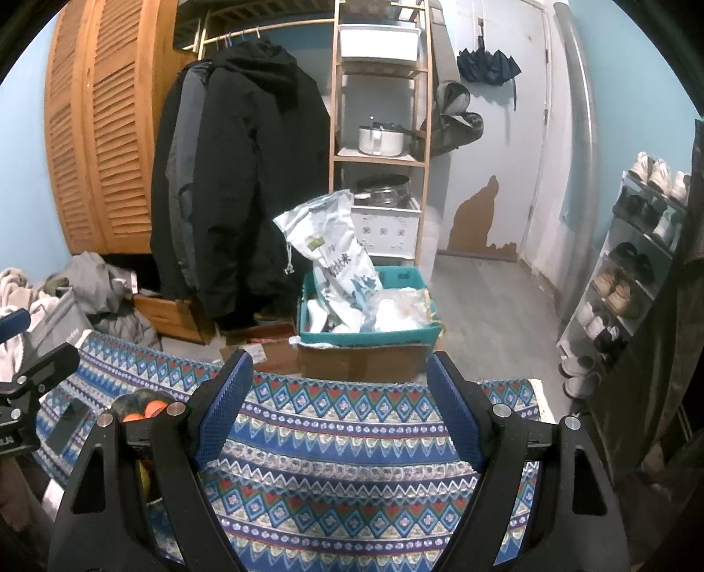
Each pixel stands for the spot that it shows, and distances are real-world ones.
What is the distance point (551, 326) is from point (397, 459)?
4.252ft

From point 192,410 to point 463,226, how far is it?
180.9 centimetres

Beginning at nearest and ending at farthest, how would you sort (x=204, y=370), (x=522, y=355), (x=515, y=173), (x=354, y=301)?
(x=204, y=370)
(x=354, y=301)
(x=522, y=355)
(x=515, y=173)

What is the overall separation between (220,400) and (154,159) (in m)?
0.80

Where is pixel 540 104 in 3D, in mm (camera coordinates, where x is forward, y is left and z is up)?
(1066, -1256, 1129)

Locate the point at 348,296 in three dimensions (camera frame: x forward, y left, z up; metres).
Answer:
(0.703, -0.021, -0.031)

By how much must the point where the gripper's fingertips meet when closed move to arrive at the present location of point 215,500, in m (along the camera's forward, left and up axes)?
(0.136, 0.180, -0.273)

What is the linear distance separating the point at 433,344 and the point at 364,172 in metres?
0.69

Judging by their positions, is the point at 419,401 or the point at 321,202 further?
the point at 321,202

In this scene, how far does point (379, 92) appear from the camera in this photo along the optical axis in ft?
2.77

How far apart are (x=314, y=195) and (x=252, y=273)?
28.7cm

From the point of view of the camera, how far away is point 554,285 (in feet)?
4.48

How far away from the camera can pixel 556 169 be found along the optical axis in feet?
3.90

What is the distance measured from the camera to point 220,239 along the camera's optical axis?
60.9 cm

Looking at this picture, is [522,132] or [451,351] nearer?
[451,351]

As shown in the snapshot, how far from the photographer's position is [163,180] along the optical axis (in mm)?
584

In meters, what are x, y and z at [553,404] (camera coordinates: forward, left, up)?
(0.759, -0.852, -0.479)

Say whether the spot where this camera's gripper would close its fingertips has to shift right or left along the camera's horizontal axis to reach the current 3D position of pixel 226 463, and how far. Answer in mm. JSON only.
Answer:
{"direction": "left", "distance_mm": 174}

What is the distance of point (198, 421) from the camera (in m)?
0.07

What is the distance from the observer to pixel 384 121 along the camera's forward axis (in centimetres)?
91.1

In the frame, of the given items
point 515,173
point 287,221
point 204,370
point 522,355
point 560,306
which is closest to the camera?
point 204,370

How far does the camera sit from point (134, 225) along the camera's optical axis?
71.8 centimetres

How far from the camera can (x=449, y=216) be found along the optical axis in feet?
5.22

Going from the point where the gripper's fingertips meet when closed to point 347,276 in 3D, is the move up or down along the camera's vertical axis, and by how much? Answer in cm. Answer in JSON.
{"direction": "up", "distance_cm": 5.6}

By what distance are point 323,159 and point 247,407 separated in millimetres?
710

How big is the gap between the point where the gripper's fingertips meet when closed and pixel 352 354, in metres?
0.55

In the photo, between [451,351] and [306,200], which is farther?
[451,351]
